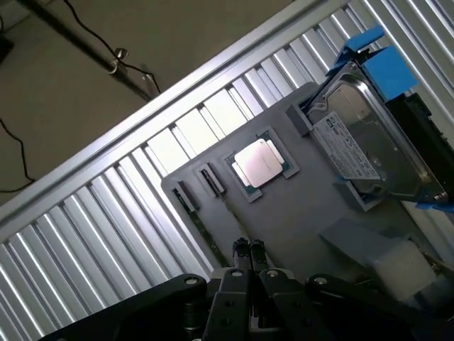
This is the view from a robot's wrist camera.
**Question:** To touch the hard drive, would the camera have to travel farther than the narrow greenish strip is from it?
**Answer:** no

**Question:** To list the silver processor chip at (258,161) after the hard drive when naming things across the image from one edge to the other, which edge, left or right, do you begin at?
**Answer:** right

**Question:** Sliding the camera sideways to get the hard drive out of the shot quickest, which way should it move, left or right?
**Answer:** left

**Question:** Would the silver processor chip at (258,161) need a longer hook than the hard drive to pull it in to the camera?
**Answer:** yes

